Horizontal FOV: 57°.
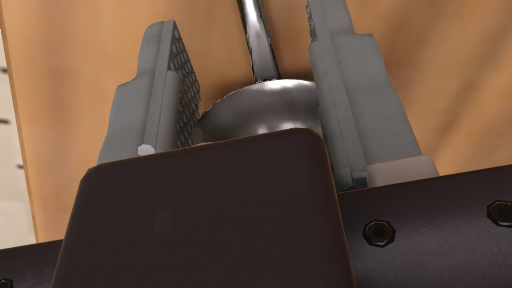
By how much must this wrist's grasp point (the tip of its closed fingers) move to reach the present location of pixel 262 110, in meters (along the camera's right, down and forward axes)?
(0.006, 0.017, 0.083)

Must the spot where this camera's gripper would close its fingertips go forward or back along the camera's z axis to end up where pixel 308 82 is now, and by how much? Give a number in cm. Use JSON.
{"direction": "forward", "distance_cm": 6.7}

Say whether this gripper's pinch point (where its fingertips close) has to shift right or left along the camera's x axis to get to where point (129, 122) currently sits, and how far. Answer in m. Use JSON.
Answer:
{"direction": "left", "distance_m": 0.028}

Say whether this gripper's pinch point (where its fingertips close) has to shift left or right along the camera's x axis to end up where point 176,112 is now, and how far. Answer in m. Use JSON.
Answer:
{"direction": "left", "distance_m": 0.018}

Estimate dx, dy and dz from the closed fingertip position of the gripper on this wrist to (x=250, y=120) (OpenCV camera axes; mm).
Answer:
(0, 22, 84)

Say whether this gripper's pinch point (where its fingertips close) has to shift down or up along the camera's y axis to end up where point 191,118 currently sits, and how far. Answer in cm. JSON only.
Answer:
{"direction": "down", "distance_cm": 2.6}

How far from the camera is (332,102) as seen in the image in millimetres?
106

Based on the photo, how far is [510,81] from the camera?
0.778 ft

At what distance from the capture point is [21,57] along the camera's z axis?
0.718 feet

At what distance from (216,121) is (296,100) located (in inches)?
1.61

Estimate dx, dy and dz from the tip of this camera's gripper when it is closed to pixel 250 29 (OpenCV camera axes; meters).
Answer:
(0.000, -0.017, 0.054)

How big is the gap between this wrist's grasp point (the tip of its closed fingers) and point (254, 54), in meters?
0.064

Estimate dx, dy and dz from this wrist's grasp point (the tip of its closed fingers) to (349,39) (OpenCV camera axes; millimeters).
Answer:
(26, 7, -36)

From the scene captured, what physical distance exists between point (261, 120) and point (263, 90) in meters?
0.018

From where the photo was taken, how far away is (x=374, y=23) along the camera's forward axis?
0.214m

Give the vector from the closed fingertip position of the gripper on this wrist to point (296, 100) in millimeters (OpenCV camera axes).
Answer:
(22, 12, 77)

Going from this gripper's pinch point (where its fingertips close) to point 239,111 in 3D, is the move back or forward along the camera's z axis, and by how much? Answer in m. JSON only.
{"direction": "forward", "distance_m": 0.079}

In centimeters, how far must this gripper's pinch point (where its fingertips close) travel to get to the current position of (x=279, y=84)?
7.4

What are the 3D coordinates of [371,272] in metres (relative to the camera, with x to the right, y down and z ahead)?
(0.016, 0.018, 0.065)
